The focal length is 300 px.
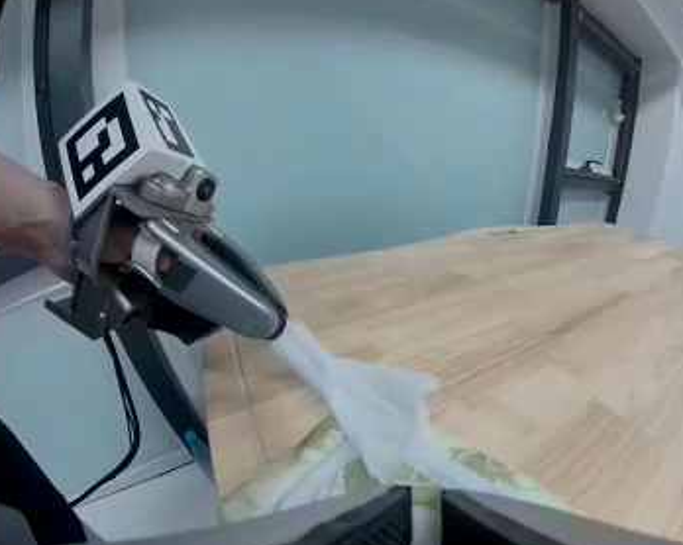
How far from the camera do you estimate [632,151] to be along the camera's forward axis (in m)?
1.412

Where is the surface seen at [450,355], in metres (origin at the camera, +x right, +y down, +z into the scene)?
(0.103, 0.078, 0.263)

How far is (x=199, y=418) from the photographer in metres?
0.857

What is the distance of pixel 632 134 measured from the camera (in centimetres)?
139.0

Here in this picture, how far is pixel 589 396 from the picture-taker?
0.585ft

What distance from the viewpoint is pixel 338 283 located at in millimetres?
470

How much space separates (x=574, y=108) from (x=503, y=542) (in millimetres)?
1935

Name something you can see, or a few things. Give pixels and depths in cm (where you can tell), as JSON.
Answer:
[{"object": "greenish wet wipe pack", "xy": [281, 481], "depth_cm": 11.6}, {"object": "white wet wipe", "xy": [360, 398]}]

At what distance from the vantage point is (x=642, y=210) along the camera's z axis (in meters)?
1.399

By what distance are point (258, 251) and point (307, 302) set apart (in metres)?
0.563

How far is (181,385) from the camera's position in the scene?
0.846 m

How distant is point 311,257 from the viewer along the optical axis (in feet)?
3.280

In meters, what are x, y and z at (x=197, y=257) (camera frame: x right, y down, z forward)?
(-0.088, -0.011, 0.185)

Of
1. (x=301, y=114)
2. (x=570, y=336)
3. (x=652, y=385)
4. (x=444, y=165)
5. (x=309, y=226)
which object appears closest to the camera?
(x=652, y=385)

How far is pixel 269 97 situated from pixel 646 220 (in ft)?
7.380

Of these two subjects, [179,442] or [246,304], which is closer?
[246,304]

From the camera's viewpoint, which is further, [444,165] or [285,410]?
[444,165]

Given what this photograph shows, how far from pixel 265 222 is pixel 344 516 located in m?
0.902
